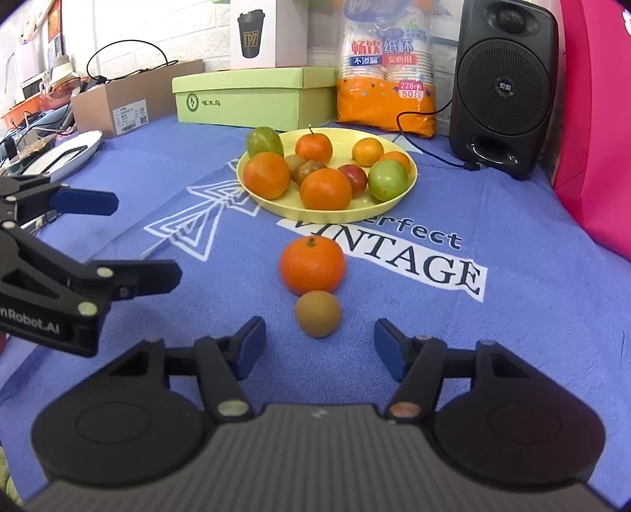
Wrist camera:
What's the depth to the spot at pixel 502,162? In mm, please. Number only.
307
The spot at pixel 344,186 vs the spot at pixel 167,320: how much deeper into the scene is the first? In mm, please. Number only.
70
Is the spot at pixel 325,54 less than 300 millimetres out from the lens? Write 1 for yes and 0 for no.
0
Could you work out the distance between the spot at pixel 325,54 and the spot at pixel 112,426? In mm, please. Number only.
568
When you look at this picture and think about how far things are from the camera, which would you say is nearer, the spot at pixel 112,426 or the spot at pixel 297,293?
spot at pixel 112,426
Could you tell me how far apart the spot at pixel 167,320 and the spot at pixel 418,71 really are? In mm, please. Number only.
413
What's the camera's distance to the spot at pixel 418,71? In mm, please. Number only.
333
